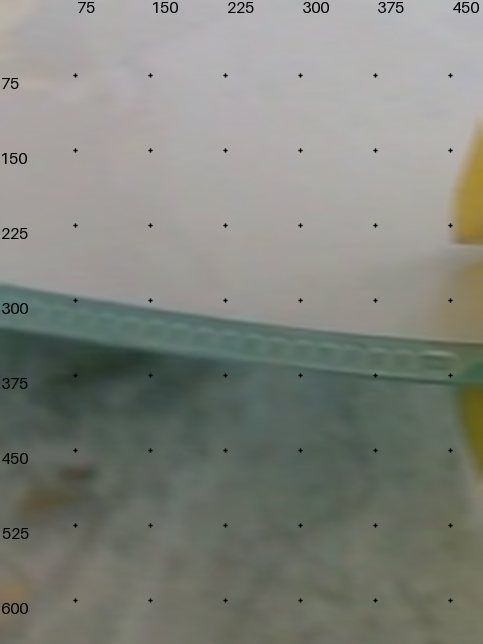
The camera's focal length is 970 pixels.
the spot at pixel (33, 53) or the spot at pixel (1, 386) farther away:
the spot at pixel (33, 53)
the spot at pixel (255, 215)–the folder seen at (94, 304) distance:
2.5 cm
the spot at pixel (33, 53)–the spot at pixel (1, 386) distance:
5.0 cm
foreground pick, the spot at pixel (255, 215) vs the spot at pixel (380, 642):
the spot at pixel (380, 642)
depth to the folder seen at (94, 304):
9.6 cm
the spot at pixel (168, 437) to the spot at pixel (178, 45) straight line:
6.2 cm
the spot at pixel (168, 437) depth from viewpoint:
9.3 cm
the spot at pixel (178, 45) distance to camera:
13.1 cm
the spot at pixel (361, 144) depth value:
12.8 cm
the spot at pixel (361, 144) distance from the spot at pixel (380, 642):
6.6 cm
